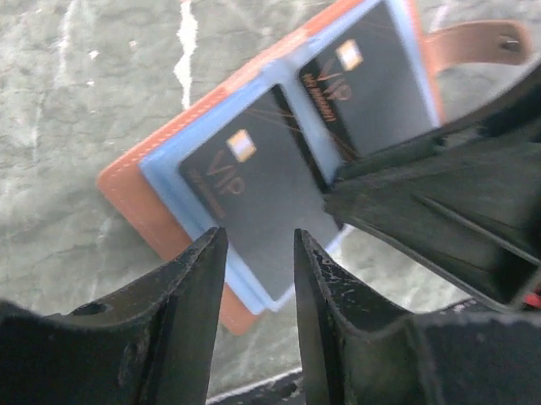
Please report the distance between the lens and point 492,198. (Unit: inches) A rough figure will do. -> around 6 inches
Could you check which is nearer to the camera, point 137,394 or point 530,262? -> point 137,394
Would you say point 207,25 is behind point 178,266, depth-wise, from the camera's view? -> yes
How far away does point 444,46 sit from the point where this was shot? (Unit: inches) A rough figure will do. -> around 8 inches
Guess how far point 470,95 is from the lens. (Unit: inches) A rough figure will do. -> around 9 inches
Measure the straight-line distance from point 530,262 to point 444,46. (Unit: inches) A rough figure will do. -> around 5 inches
What distance is there between point 492,198 and point 207,25? (Unit: inches) A rough figure will do. -> around 5 inches
Distance from point 178,266 to point 137,394? (Unit: inches) A rough figure will do. -> around 2 inches
